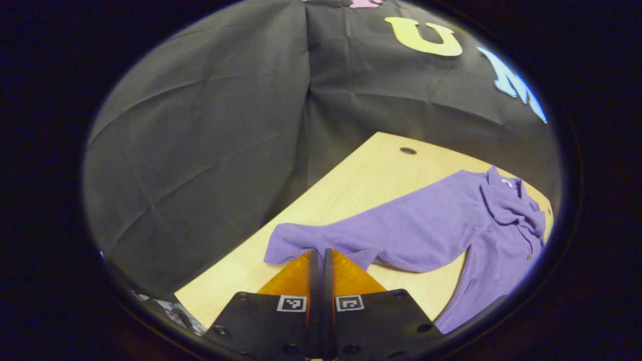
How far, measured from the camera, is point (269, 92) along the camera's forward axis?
2.030 ft

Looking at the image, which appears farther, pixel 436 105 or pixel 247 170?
pixel 247 170

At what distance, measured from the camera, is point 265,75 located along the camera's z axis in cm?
56.1

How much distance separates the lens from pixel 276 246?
0.17 meters

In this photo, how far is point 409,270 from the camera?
0.15m

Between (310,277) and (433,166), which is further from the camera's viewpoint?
(433,166)

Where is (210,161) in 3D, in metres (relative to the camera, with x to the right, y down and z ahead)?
(-0.434, -0.104, 0.519)

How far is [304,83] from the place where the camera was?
29.88 inches

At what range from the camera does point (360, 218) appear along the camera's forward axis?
0.742 feet

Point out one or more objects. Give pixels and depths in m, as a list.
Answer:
- wooden table [350,186]: 0.335 m
- purple garment [451,220]: 0.202 m

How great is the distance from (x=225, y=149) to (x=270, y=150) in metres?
0.24

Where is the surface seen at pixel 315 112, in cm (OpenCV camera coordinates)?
(-3.4, -47.9, 85.6)

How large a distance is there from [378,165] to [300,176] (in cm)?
64.8

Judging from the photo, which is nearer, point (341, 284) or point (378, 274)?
point (341, 284)

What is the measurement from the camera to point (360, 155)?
0.47 m

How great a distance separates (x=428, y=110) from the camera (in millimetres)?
492

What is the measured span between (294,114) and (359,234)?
0.81m

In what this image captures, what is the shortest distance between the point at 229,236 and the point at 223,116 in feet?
2.07
